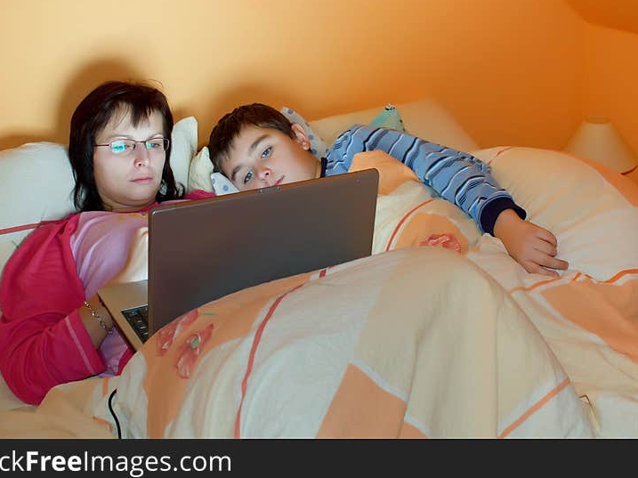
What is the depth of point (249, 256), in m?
1.16
